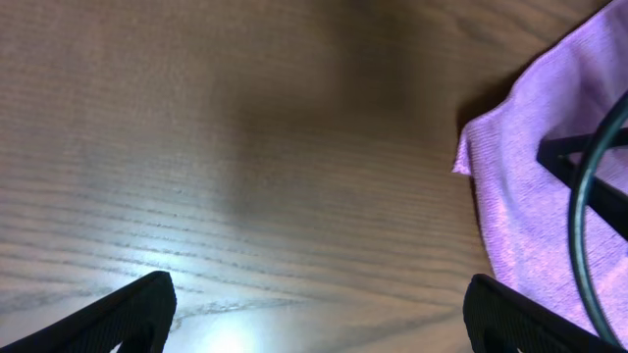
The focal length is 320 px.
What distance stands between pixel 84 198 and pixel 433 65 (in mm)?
217

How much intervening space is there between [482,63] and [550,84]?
0.170 feet

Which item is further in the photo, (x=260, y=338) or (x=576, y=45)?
(x=576, y=45)

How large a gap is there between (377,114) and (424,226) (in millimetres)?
79

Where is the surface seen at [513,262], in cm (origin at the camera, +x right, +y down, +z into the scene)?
(13.3, 5.7, 21.3)

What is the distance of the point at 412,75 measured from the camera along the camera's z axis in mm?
199

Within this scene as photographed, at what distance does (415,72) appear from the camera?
19.9cm

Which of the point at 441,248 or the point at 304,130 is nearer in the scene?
the point at 304,130

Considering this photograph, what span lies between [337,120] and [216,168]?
0.249 feet

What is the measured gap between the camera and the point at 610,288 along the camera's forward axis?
0.232 m

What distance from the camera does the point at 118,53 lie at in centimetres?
16.8

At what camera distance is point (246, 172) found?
7.23 inches

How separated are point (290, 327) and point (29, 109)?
185 mm

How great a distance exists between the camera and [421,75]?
0.657 feet

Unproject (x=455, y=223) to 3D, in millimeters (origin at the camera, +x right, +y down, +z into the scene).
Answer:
(92, 30, 211)

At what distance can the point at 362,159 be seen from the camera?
0.643 feet

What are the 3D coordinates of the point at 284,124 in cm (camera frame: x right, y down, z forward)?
(-1.9, -3.1, 18.6)

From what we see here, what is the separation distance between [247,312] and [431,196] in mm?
135

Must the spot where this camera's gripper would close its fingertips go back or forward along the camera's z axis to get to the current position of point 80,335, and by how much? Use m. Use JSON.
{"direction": "back", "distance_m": 0.035}

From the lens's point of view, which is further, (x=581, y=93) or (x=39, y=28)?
(x=581, y=93)

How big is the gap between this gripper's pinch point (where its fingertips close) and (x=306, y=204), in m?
0.098

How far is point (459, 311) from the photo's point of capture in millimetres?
215

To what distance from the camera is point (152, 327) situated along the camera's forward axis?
0.084 meters

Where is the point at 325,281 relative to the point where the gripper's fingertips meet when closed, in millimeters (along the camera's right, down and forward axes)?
(7, 31, 101)

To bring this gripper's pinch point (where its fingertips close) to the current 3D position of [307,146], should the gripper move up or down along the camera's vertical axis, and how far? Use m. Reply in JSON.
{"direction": "up", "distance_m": 0.052}
